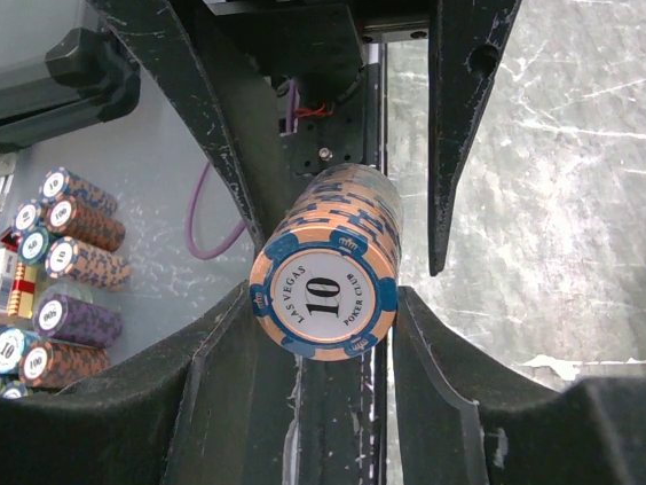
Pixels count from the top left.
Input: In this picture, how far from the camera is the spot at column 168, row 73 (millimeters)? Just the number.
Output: 137
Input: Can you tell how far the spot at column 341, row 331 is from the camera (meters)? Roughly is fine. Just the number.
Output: 0.14
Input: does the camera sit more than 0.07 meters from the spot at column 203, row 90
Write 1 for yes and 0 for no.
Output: 1
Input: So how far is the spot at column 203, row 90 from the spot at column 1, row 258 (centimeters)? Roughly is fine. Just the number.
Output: 49
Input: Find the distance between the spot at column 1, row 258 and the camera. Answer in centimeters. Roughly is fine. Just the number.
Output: 52
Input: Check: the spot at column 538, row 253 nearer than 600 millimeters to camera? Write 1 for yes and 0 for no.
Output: 1
